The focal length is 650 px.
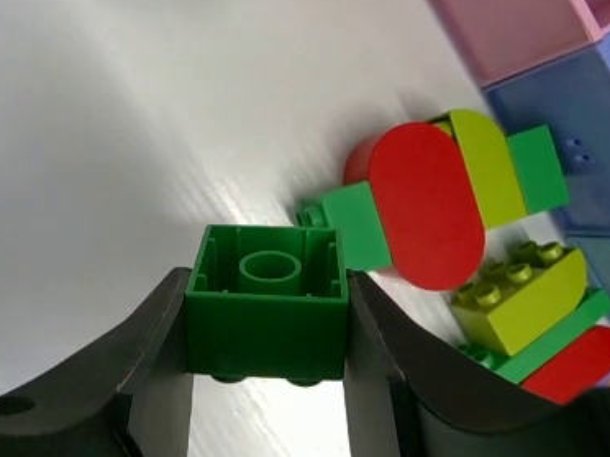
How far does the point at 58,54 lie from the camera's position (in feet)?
0.768

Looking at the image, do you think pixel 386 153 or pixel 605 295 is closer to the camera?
pixel 386 153

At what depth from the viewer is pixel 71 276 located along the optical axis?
23.6 cm

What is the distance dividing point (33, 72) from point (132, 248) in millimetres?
75

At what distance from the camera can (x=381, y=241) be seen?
23.3 cm

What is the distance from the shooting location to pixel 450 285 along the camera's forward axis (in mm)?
240

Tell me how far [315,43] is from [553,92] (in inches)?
3.64

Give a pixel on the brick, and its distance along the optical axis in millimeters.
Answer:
(268, 315), 125 millimeters

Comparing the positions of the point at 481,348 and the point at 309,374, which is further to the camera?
the point at 481,348

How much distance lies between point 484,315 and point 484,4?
11.8cm

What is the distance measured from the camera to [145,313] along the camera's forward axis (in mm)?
114

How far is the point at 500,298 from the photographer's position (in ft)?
0.819

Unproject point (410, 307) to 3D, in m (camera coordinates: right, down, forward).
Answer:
(0.043, 0.032, 0.266)

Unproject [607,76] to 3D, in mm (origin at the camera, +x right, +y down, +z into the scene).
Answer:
(97, -49, 208)

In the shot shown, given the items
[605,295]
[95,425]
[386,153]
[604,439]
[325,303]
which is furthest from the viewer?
[605,295]

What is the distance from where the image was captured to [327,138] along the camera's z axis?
0.259m

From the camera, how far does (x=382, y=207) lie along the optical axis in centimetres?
23.3

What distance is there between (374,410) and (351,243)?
13.6 centimetres
